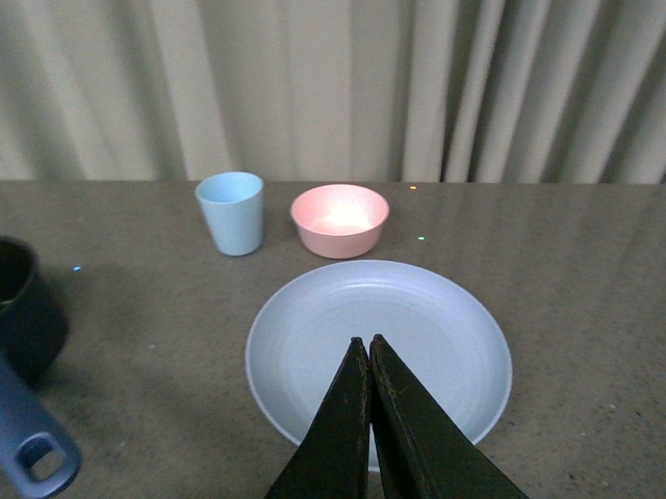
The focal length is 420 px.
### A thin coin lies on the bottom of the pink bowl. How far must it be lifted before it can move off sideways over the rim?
0.04 m

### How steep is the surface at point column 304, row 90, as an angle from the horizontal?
85°

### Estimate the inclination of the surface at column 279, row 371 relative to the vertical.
66°

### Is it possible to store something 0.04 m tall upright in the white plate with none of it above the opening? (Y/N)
N

